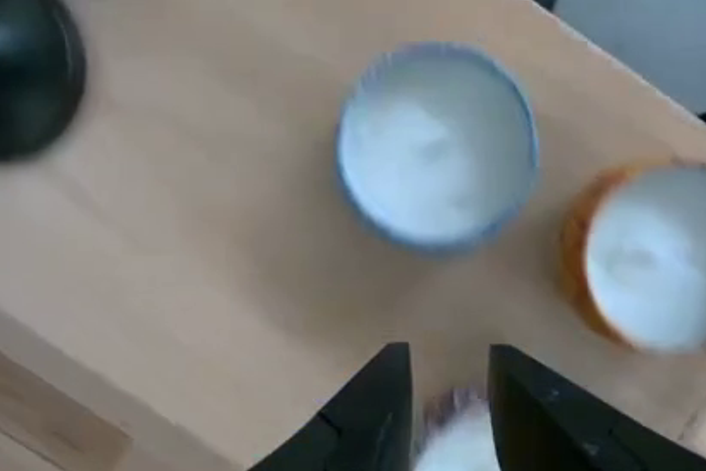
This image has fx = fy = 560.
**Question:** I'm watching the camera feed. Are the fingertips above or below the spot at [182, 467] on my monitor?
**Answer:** The fingertips appear above the spot at [182, 467] in the picture.

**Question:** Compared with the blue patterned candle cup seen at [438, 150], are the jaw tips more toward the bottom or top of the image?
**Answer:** The jaw tips are nearer the bottom of the image than the blue patterned candle cup seen at [438, 150].

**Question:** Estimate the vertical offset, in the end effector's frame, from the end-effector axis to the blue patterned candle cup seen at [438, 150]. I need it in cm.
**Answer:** You'd move 3.0 cm up.

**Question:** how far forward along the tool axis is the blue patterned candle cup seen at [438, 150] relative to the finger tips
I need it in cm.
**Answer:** 7.6 cm along the approach axis.

